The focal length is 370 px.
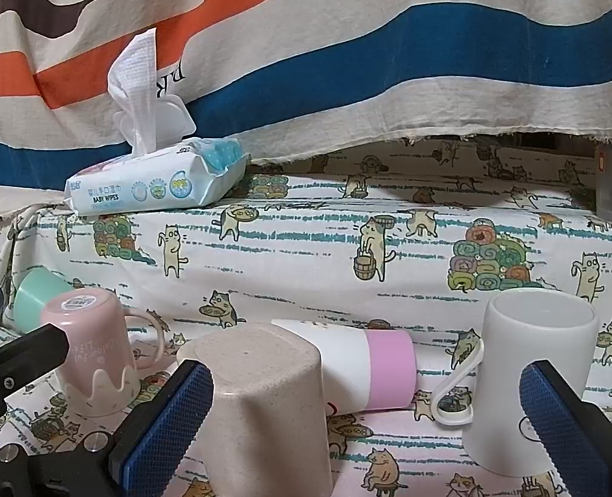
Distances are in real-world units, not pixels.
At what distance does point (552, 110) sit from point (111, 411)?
1.574 feet

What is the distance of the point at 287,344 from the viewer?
0.610 feet

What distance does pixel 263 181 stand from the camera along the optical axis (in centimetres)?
43.5

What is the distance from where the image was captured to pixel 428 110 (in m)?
0.254

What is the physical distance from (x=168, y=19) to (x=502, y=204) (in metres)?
0.462

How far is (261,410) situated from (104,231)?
1.103ft

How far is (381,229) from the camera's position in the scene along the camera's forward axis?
0.996ft

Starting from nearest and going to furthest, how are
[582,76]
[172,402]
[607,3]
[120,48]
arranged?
1. [172,402]
2. [607,3]
3. [582,76]
4. [120,48]

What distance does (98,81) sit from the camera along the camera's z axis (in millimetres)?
394

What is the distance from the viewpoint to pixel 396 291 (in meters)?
0.301

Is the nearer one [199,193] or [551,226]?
[551,226]

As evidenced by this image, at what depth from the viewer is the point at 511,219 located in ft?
0.911

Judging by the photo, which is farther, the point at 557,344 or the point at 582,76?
the point at 582,76

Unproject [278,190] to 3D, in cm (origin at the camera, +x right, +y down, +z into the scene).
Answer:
(-3.2, -6.7, 42.2)

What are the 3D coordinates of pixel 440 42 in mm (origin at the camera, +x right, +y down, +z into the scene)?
(96, -158, 236)

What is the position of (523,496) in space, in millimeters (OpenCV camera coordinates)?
(126, 155, 160)

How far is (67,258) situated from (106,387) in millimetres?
239

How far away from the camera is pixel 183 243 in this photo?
1.146 ft

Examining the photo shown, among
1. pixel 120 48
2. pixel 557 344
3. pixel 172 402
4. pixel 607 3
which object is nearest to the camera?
pixel 172 402

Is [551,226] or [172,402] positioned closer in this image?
[172,402]

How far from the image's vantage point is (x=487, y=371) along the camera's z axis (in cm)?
19.4

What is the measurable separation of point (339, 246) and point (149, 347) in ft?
0.786

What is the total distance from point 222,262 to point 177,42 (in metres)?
0.291
